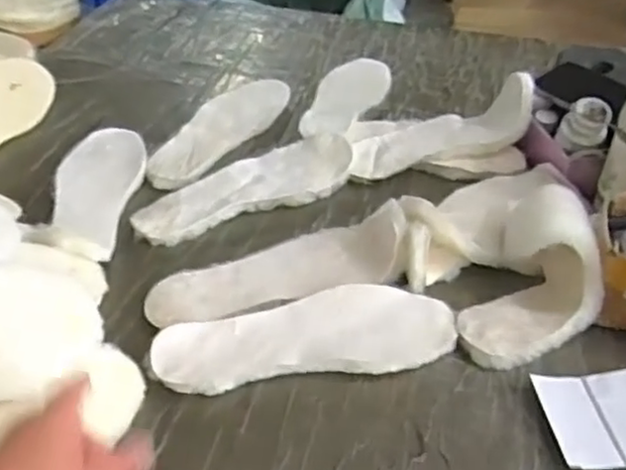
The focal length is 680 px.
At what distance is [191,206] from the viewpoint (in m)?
0.764

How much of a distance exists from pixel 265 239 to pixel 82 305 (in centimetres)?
23.5

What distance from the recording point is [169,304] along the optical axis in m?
0.644

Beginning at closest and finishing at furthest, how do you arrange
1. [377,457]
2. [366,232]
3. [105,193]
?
1. [377,457]
2. [366,232]
3. [105,193]

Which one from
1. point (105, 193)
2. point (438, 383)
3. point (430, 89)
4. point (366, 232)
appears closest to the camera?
point (438, 383)

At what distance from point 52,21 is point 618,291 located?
98.6 centimetres

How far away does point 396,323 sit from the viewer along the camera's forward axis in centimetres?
62.7

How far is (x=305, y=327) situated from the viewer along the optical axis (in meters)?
0.626

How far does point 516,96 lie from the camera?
33.54 inches

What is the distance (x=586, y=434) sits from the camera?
1.810 ft

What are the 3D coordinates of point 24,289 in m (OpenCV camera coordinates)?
(-0.235, 0.044, 0.557)

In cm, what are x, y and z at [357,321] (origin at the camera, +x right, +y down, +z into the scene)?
(4.1, 8.0, 63.0)

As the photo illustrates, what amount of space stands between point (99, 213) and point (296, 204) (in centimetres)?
21.9

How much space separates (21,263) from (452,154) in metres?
0.504

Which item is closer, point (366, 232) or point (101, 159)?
point (366, 232)

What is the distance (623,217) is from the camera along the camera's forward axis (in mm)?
695

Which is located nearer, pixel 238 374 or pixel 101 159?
pixel 238 374

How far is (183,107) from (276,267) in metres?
0.382

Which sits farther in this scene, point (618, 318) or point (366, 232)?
point (366, 232)

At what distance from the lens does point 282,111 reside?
3.080 ft

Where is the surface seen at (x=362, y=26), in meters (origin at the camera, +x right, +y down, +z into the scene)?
(0.084, -0.358, 1.170)

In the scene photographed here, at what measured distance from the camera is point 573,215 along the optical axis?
0.650 meters

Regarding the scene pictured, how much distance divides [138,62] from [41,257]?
546 millimetres
